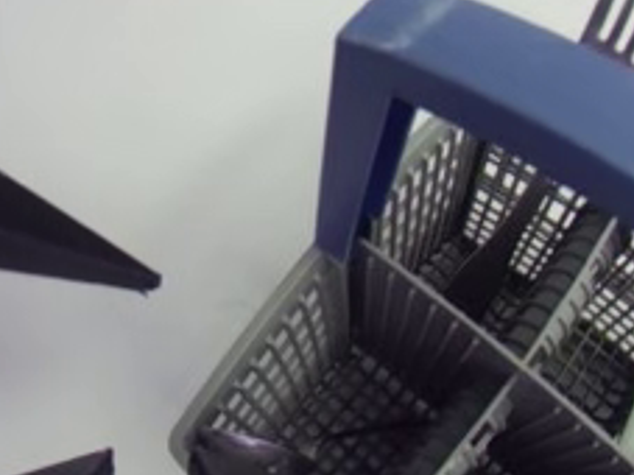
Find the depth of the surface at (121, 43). Approx. 14.2 inches.
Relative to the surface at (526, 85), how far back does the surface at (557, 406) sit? Approx. 3.0 inches.
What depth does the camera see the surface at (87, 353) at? Approx. 11.1 inches.
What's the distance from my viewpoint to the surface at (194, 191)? Approx. 12.4 inches.
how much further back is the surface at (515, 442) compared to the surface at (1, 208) Approx. 2.6 inches.
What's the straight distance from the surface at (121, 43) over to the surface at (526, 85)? Approx. 13.2 inches.
